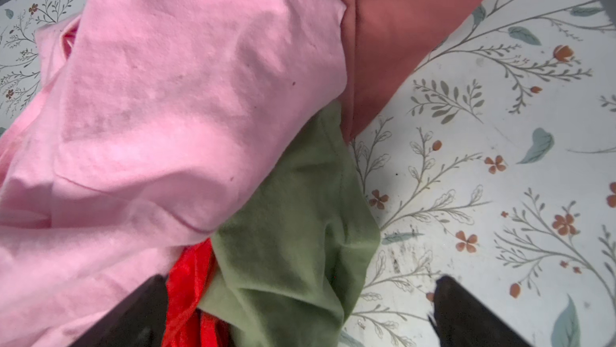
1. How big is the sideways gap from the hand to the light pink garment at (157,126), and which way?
Around 65 mm left.
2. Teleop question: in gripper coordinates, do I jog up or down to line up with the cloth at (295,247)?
You'd move down.
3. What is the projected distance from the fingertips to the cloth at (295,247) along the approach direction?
About 43 mm, forward only.
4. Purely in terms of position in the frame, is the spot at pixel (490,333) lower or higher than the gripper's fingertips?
The spot at pixel (490,333) is lower in the frame.
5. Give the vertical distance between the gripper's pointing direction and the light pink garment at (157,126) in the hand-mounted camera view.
Should be 36 mm up.
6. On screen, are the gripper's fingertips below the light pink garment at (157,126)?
Yes.
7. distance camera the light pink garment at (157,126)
125 mm or so.
